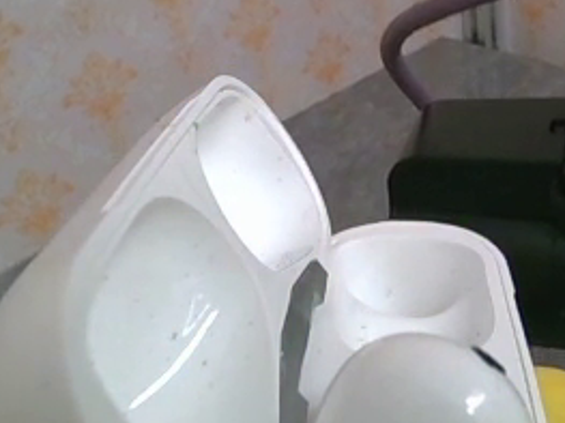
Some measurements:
lens-to-white charging case at [265, 400] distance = 6.8 cm.
the spot at pixel [46, 235] depth from viewpoint = 64.6 cm.
lens-to-spot at pixel [78, 147] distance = 63.8 cm.
distance from camera to the spot at pixel [207, 220] = 7.3 cm.
